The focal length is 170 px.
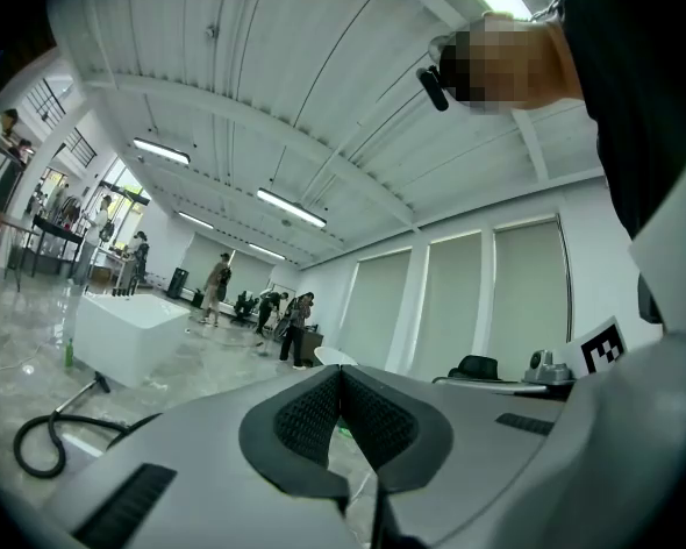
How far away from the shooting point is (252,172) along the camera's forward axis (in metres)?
2.45

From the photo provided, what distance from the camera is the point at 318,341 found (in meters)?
3.67

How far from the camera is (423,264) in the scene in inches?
94.29

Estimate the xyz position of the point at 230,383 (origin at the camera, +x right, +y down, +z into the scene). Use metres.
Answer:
(-1.385, 1.341, 1.726)

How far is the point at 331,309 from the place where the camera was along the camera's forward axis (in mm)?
4023

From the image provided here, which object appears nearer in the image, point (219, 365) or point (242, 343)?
point (219, 365)

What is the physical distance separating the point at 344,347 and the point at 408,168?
3.08m

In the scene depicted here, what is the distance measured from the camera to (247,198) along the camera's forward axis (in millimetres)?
3071

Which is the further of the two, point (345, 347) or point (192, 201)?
point (192, 201)

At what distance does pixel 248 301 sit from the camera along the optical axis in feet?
16.95

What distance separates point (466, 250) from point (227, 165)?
12.532 feet

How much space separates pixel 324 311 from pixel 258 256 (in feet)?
9.84

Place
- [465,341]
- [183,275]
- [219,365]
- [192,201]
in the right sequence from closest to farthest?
[465,341] → [219,365] → [192,201] → [183,275]

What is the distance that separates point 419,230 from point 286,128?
2.25 meters

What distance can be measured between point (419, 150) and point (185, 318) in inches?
141.13

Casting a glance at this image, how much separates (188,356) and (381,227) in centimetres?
371.5

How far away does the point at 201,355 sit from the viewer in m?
2.06

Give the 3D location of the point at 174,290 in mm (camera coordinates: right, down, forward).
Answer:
(-5609, 481, 4497)

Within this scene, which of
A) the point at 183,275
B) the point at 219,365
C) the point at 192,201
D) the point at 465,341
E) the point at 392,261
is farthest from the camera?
the point at 183,275

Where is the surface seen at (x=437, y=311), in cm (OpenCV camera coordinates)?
(120.8, 46.0, 206.2)

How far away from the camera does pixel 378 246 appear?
3494mm

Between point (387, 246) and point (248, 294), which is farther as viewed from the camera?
point (248, 294)

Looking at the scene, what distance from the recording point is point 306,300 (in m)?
3.48
